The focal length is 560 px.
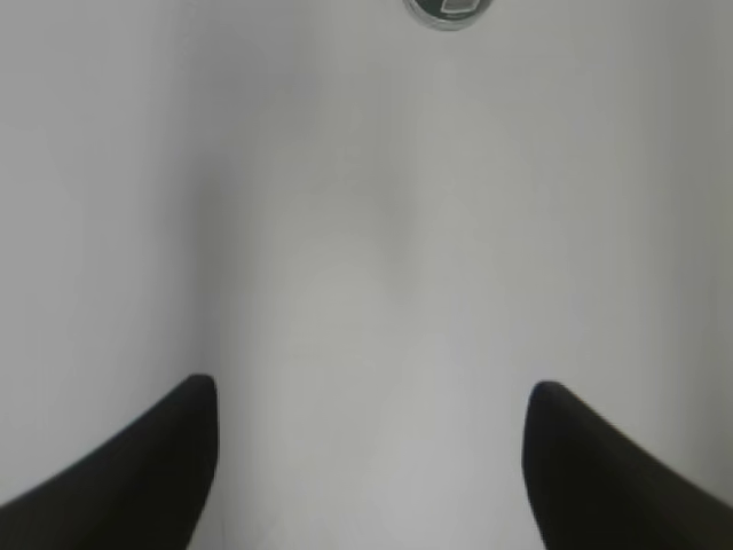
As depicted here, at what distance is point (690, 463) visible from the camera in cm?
37.7

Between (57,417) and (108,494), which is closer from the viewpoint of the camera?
(108,494)

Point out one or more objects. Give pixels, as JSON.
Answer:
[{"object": "Yibao mineral water", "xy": [449, 13]}]

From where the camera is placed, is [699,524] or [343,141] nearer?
[699,524]

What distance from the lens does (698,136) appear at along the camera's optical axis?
38.6cm

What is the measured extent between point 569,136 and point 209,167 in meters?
0.247

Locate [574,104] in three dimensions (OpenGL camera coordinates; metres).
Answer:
(0.142, 0.103, -0.387)

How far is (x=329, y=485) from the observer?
1.240 ft

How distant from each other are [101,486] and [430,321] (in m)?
0.315

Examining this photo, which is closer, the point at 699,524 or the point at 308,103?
the point at 699,524

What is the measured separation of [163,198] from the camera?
0.386m

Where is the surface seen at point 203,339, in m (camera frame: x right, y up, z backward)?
(-0.110, -0.056, -0.382)

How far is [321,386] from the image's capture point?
380 mm

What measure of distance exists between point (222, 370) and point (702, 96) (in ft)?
1.230

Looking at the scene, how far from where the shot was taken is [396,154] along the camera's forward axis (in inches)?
15.22

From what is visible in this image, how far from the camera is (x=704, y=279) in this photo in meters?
0.382

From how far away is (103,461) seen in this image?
84 mm

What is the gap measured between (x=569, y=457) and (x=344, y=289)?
0.949ft
